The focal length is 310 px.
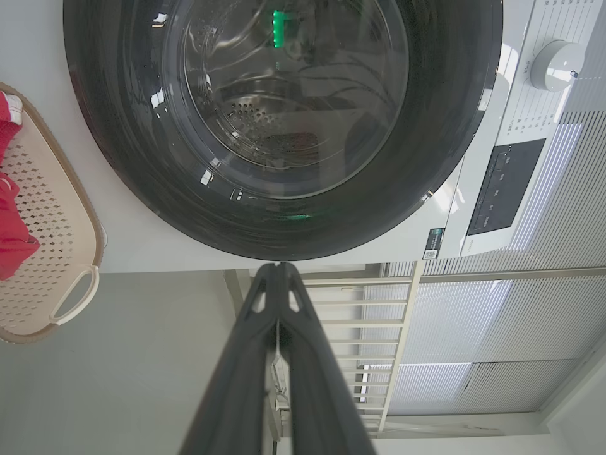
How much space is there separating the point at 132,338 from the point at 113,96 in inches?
26.94

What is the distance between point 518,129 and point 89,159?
62.4cm

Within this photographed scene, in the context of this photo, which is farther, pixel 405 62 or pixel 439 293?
pixel 439 293

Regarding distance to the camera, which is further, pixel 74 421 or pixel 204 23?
pixel 74 421

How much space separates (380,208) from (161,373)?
2.937 ft

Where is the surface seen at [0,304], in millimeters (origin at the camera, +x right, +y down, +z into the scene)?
(-442, 111, 397)

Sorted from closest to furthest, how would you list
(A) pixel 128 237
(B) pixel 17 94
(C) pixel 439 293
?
(B) pixel 17 94
(A) pixel 128 237
(C) pixel 439 293

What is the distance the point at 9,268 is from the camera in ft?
1.10

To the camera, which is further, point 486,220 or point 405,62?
point 486,220

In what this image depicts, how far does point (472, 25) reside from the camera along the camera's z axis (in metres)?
0.34

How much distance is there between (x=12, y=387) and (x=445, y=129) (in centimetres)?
76.3

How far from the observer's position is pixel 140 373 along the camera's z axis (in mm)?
820

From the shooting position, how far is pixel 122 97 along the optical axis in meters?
0.37

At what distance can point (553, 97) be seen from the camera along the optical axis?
42.9 centimetres

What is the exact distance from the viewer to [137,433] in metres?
0.78

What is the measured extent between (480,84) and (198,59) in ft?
1.15

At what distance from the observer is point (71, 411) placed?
55.7cm

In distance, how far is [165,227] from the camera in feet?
1.70

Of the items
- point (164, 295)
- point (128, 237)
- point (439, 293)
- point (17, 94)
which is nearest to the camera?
point (17, 94)

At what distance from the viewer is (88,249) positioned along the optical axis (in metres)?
0.49

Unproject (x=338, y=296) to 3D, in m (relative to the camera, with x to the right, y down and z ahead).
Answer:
(0.242, 0.468, 2.074)

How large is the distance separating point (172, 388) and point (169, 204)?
855 mm

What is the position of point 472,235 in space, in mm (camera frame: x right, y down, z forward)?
(293, 15, 552)
